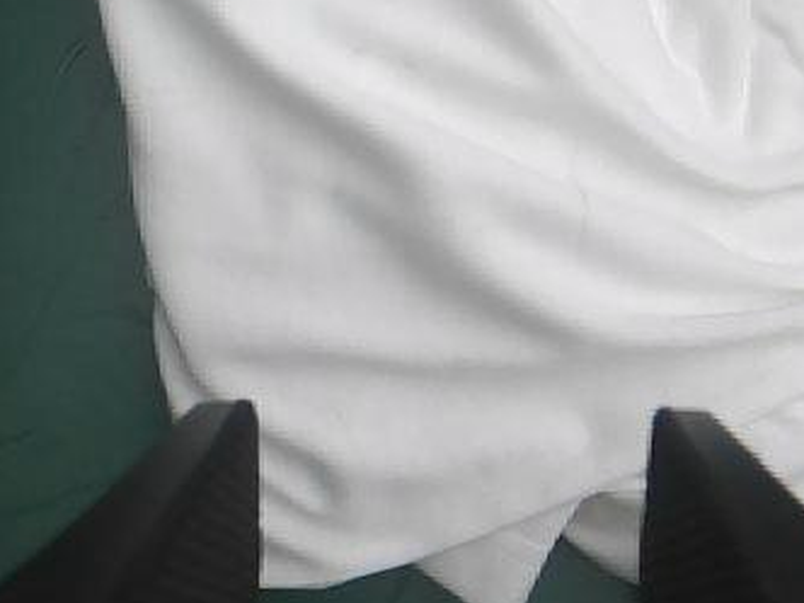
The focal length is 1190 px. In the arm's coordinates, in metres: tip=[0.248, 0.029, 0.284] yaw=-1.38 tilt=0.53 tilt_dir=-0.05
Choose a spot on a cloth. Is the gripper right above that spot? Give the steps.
Cloth: pixel (553, 122)
Going straight down, the gripper lands at: (340, 411)
Offset right in the image ≈ 0.052 m
Offset up in the image ≈ 0.074 m
Image right, in the arm's axes = (cos(yaw), sin(yaw)) = (cos(-1.38), sin(-1.38)) = (0.190, -0.982)
Image up, in the arm's axes = (-sin(yaw), cos(yaw)) = (0.982, 0.190)
Move = offset right × image right + offset up × image up = 0.052 × (0.190, -0.982) + 0.074 × (0.982, 0.190) = (0.083, -0.037) m
Target = tip + move = (0.248, 0.029) + (0.083, -0.037) = (0.331, -0.008) m
Distance to move = √(0.083² + (-0.037)²) = 0.091 m
Lined up (within 0.02 m)? 0.091 ≥ 0.02, so no
